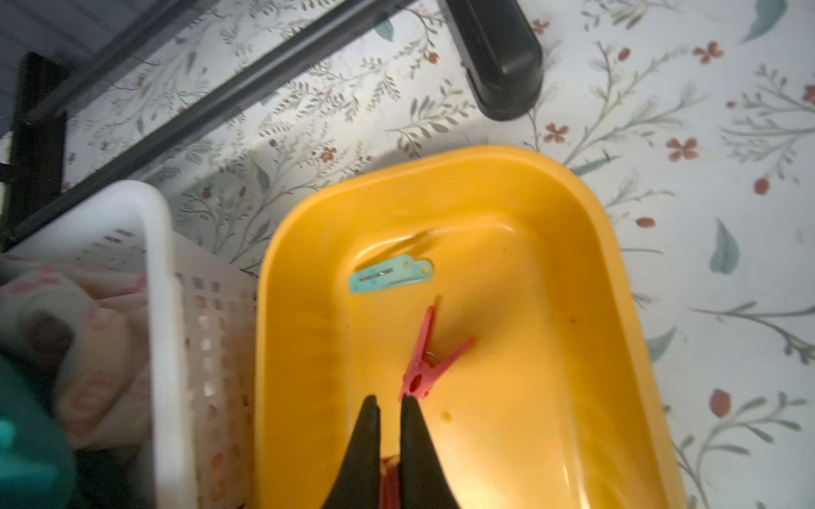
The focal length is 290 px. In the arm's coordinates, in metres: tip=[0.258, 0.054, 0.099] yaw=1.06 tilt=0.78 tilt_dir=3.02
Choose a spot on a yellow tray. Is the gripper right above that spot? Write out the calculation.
Yellow tray: at (560, 246)
Spot straight below the gripper: (444, 375)
Gap right in the image ≈ 0.065 m
Gap up in the image ≈ 0.064 m
Image right, in the arm's axes = (cos(yaw), sin(yaw)) = (cos(1.06), sin(1.06)) = (0.489, 0.872)
Image up, in the arm's axes = (-sin(yaw), cos(yaw)) = (-0.872, 0.489)
Move = gap right × image right + gap up × image up = 0.065 × (0.489, 0.872) + 0.064 × (-0.872, 0.489) = (-0.024, 0.088) m
Goal = tip + move = (0.258, 0.054) + (-0.024, 0.088) = (0.234, 0.142) m
Length of the move = √((-0.024)² + 0.088²) = 0.091 m
Lined up (within 0.02 m)? 0.091 ≥ 0.02, so no
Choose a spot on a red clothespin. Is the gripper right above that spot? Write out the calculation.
Red clothespin: at (426, 362)
Spot straight below the gripper: (444, 375)
Gap right in the image ≈ -0.012 m
Gap up in the image ≈ 0.006 m
Image right, in the arm's axes = (cos(yaw), sin(yaw)) = (cos(1.06), sin(1.06)) = (0.489, 0.872)
Image up, in the arm's axes = (-sin(yaw), cos(yaw)) = (-0.872, 0.489)
Move = gap right × image right + gap up × image up = -0.012 × (0.489, 0.872) + 0.006 × (-0.872, 0.489) = (-0.011, -0.008) m
Goal = tip + move = (0.258, 0.054) + (-0.011, -0.008) = (0.247, 0.046) m
Length of the move = √((-0.011)² + (-0.008)²) = 0.014 m
Lined up (within 0.02 m)? 0.014 < 0.02, so yes
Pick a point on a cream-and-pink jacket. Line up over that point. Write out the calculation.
Cream-and-pink jacket: at (101, 318)
Spot straight below the gripper: (444, 375)
Gap right in the image ≈ -0.167 m
Gap up in the image ≈ 0.028 m
Image right, in the arm's axes = (cos(yaw), sin(yaw)) = (cos(1.06), sin(1.06)) = (0.489, 0.872)
Image up, in the arm's axes = (-sin(yaw), cos(yaw)) = (-0.872, 0.489)
Move = gap right × image right + gap up × image up = -0.167 × (0.489, 0.872) + 0.028 × (-0.872, 0.489) = (-0.106, -0.132) m
Goal = tip + move = (0.258, 0.054) + (-0.106, -0.132) = (0.152, -0.078) m
Length of the move = √((-0.106)² + (-0.132)²) = 0.169 m
Lined up before moving (within 0.02 m)? 0.169 ≥ 0.02, so no
